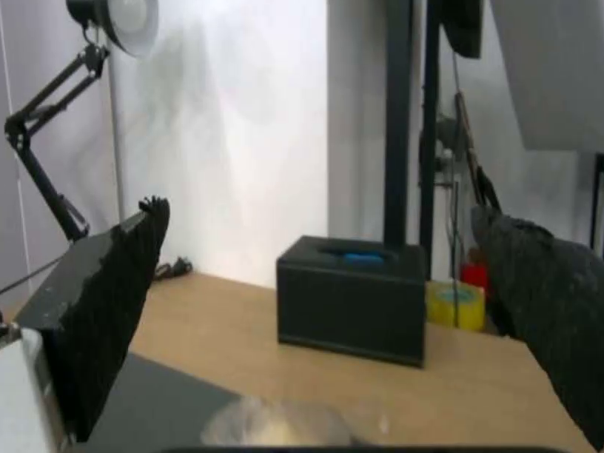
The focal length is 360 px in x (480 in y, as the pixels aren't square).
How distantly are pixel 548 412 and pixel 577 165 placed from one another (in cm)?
241.6

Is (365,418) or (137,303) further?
(365,418)

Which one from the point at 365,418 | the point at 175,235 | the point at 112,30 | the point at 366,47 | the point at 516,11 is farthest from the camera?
the point at 516,11

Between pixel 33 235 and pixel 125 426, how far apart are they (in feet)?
2.929

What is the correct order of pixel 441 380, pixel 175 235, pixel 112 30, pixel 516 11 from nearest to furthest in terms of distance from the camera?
pixel 441 380
pixel 112 30
pixel 175 235
pixel 516 11

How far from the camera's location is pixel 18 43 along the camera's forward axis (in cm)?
93.5

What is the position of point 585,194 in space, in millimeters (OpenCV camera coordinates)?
(1756, -151, 2289)

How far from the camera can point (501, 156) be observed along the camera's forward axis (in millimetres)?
2477

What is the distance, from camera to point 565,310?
85 millimetres

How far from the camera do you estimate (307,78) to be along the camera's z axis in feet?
2.021

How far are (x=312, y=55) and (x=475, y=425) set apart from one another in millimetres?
460

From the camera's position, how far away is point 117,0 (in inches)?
21.97

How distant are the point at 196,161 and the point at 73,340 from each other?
2.353 feet

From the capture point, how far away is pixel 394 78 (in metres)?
0.671

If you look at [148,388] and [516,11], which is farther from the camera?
[516,11]

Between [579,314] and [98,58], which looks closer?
[579,314]

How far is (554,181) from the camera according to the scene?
2356 mm

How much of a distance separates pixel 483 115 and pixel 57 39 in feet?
8.104

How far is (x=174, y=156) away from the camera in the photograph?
787 mm

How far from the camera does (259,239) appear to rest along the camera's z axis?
0.708 metres

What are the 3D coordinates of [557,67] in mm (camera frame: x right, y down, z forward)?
(950, -443, 1360)

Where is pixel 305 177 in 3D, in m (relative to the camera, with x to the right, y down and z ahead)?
(0.006, -0.065, 0.643)

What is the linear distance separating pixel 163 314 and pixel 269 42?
1.316ft
